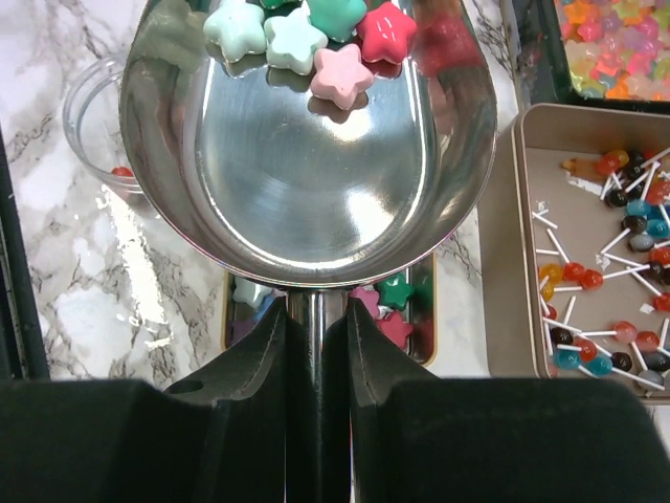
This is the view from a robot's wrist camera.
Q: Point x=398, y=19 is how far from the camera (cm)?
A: 15.6 centimeters
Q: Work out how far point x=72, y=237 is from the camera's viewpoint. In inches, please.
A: 10.2 inches
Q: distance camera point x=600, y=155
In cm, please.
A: 32.4 centimeters
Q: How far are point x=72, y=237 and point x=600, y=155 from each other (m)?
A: 0.389 meters
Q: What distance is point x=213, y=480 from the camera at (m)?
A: 0.037 meters
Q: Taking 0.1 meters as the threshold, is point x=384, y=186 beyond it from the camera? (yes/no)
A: yes
